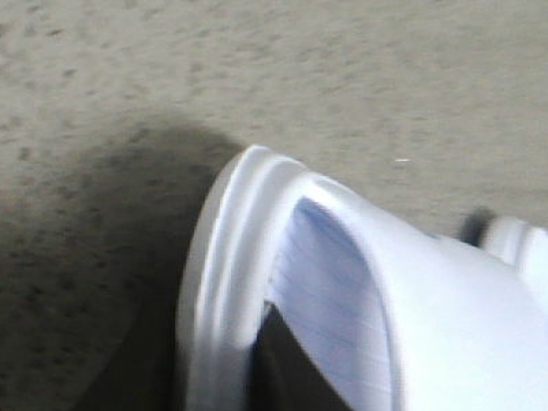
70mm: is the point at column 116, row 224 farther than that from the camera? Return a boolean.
true
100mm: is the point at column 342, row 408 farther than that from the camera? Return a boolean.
false
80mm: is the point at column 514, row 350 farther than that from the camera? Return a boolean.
true
